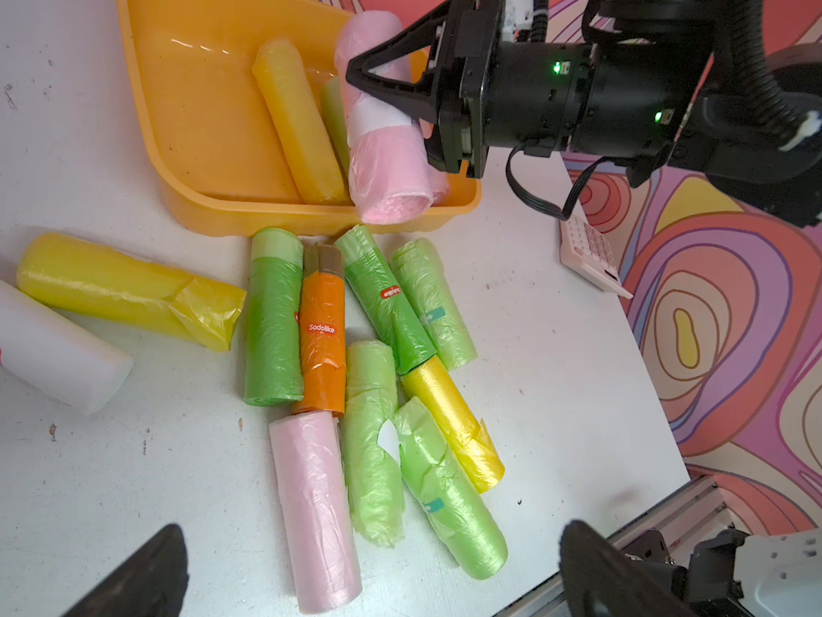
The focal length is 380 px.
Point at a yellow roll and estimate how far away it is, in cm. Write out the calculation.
Location: (296, 123)
Edge pixels: (277, 133), (322, 117)
Span in the image = sqrt((322 - 277)^2 + (133 - 117)^2) = 48 px
Real span ≈ 4.9 cm
Distance from the camera = focal length * real span / span in the image = 380 * 4.9 / 48 = 38.8 cm
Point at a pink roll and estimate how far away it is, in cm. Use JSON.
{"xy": [386, 170], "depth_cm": 25.0}
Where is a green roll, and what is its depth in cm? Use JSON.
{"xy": [332, 117], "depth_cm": 41.8}
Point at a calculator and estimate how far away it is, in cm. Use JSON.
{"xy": [591, 258], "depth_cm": 60.2}
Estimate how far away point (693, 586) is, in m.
0.361
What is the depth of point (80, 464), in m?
0.257
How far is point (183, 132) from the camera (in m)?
0.367
